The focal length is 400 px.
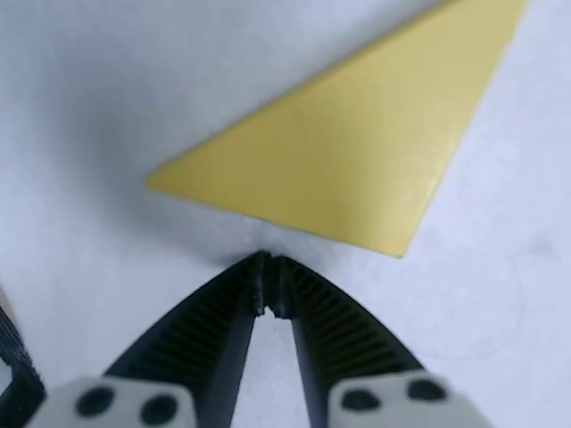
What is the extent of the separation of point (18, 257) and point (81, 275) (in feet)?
0.070

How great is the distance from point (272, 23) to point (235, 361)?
3.33 inches

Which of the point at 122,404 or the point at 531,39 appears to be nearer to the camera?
the point at 122,404

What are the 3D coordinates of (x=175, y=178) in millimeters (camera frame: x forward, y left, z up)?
(119, 35, 11)

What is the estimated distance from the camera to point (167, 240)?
13.2 cm

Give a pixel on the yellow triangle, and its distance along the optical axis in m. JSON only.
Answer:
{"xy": [356, 152], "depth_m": 0.110}

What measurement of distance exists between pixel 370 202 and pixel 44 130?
3.77 inches

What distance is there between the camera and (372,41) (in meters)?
0.099

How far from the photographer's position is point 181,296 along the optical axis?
5.55 inches

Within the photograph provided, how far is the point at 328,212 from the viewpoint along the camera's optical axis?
0.391ft

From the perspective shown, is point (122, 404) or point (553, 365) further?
point (553, 365)

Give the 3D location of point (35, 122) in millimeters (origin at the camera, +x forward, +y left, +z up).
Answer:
(114, 73, 26)

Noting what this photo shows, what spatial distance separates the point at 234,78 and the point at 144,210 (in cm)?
5.2

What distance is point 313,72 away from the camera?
104 mm

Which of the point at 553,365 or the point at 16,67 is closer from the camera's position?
the point at 16,67

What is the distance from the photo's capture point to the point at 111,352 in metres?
0.153

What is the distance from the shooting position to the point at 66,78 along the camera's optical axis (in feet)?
0.355

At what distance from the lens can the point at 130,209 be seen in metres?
0.128
